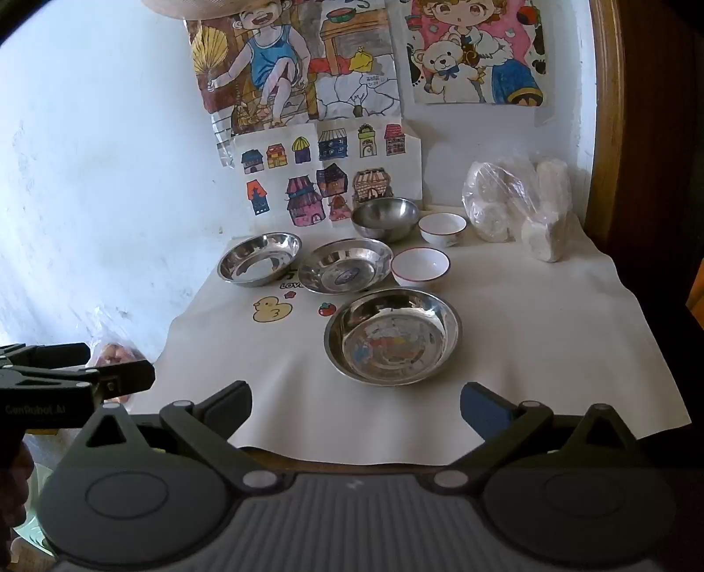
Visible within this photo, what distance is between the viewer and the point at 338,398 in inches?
14.15

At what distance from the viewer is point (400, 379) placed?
1.165 ft

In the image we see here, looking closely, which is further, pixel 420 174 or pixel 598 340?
pixel 420 174

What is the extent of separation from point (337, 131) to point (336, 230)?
8.16 inches

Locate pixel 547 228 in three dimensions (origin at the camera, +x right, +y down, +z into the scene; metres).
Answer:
(0.296, -0.118, 0.435)

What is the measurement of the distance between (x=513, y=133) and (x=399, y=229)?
0.31m

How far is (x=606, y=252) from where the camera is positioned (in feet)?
1.59

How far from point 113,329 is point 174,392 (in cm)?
93.0

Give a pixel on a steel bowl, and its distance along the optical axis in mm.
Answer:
[385, 218], 611 mm

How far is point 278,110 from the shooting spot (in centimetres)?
53.0

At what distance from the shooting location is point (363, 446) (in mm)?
310

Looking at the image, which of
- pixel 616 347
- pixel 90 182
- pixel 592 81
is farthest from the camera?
pixel 90 182

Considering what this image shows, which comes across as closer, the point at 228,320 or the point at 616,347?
the point at 616,347

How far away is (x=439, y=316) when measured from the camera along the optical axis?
40.7 cm

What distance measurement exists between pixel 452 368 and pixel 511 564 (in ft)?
1.14

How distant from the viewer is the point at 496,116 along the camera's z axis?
499mm

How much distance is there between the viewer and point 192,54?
17.28 inches

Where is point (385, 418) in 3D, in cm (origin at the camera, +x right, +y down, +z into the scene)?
(3.1, 12.1, 33.2)
